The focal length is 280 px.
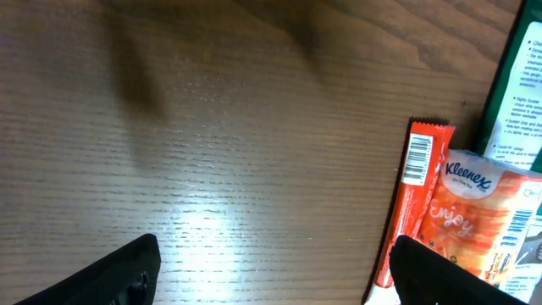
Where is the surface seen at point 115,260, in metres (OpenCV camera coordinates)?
(-0.044, 0.030, 0.075)

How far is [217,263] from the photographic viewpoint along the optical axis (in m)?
0.170

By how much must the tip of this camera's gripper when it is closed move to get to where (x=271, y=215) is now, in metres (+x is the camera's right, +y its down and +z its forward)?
(0.000, 0.005, 0.075)

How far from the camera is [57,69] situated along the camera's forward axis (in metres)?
0.118

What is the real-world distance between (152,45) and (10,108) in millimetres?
66

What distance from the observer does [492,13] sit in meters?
0.170

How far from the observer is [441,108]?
0.594 ft

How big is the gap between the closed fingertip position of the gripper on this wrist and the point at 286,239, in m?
0.087

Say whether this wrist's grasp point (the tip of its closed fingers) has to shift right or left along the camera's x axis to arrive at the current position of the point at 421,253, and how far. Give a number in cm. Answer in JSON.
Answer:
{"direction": "right", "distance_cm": 4.3}

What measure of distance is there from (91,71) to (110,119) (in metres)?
0.022

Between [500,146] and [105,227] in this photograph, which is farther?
[500,146]

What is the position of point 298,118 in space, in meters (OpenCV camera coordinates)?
(0.014, -0.020, 0.156)

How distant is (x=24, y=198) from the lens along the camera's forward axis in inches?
5.12

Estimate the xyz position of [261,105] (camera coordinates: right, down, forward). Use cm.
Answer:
(-0.7, -2.6, 14.8)

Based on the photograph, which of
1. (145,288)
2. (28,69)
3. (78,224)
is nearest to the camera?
(145,288)

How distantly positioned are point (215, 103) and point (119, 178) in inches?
2.43

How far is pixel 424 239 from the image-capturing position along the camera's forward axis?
0.190m

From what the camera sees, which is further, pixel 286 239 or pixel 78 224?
pixel 286 239

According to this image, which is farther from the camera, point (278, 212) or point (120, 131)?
point (278, 212)

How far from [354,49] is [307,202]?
9.4 cm

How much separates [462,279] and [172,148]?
0.421ft

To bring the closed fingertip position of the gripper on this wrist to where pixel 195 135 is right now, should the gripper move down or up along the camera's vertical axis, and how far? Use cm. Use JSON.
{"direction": "up", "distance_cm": 4.3}

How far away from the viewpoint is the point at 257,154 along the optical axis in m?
0.156

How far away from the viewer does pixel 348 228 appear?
0.190 meters

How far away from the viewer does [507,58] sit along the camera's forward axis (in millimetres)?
179

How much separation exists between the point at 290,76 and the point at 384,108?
0.065 metres

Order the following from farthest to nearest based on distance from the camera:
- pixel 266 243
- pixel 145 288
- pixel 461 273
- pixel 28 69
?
pixel 266 243
pixel 28 69
pixel 145 288
pixel 461 273
